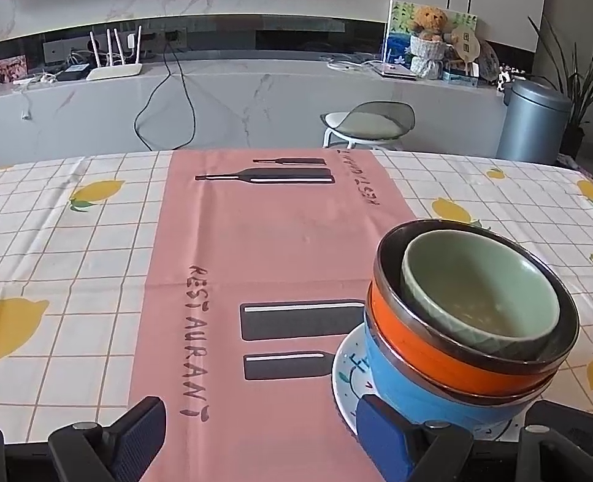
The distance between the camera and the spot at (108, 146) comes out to 154 cm.
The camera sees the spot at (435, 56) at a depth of 162 cm.
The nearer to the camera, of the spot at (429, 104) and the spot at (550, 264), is the spot at (550, 264).
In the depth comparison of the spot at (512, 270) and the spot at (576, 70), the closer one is the spot at (512, 270).
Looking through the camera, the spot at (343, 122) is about 134 cm away.
